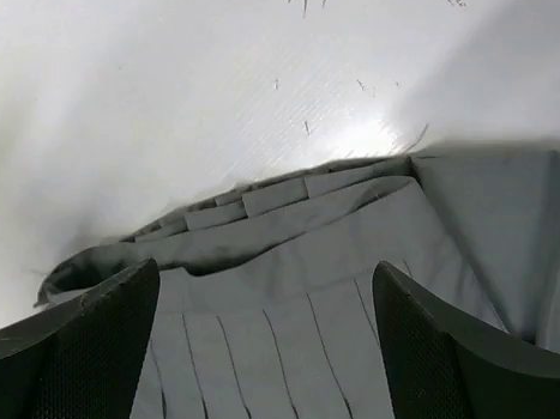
Q1. At what distance from the camera does the spot at (409, 410) appear?
A1. 110 millimeters

Q2. Can you tell how far the spot at (175, 1) is from the camera?
A2. 342 millimeters

Q3. Looking at this photo, is the spot at (270, 393) farther from the camera than the spot at (426, 216)? (yes/no)
A3. Yes

Q4. The spot at (384, 377) is how far from the camera?
A4. 336 millimeters

